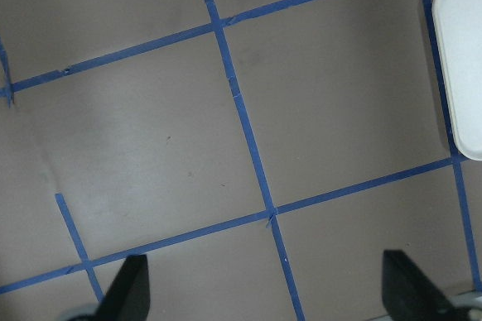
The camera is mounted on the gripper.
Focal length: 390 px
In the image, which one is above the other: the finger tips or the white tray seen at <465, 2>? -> the white tray seen at <465, 2>
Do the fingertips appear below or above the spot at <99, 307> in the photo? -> above
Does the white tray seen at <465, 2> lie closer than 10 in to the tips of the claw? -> no
